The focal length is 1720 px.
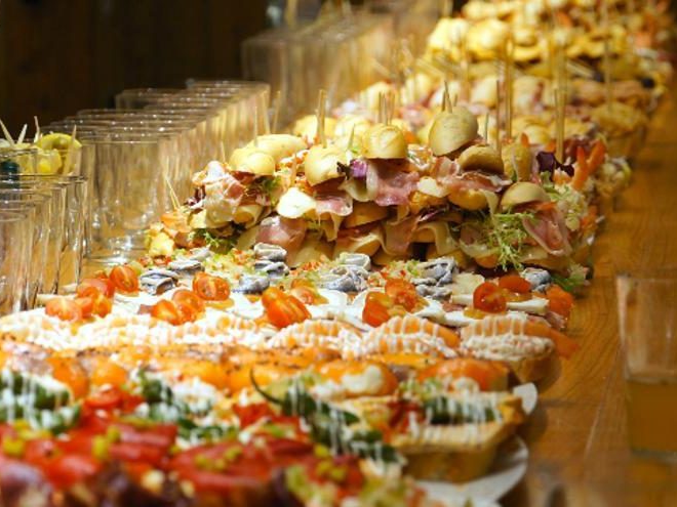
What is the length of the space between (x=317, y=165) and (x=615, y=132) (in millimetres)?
2048

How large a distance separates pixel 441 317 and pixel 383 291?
0.23 m

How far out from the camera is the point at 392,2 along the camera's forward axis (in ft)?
25.3

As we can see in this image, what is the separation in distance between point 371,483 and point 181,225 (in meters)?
1.78

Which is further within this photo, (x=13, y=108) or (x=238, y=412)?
(x=13, y=108)

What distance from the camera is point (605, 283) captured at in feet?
12.5

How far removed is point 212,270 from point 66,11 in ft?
15.8

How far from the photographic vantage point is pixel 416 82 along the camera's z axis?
236 inches

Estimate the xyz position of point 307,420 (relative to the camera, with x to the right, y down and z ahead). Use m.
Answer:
(-0.04, 0.22, 2.29)

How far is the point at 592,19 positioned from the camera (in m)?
7.28

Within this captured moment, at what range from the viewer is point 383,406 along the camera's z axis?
92.8 inches

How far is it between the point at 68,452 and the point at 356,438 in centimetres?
38

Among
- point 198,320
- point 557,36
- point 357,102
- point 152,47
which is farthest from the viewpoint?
point 152,47

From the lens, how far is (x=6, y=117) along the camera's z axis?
7.29 metres

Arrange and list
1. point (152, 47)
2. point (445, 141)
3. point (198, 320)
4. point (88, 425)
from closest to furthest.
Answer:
point (88, 425)
point (198, 320)
point (445, 141)
point (152, 47)

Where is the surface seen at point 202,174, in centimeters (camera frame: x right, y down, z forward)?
(-30, -17, 380)

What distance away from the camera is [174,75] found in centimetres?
927

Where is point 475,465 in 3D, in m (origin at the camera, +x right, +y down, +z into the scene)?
(0.18, 0.28, 2.29)

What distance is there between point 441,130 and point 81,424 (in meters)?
1.65

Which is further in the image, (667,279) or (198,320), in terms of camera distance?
(198,320)

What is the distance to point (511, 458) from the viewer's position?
2.40 m

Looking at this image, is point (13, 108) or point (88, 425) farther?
point (13, 108)

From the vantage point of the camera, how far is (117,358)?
8.56ft
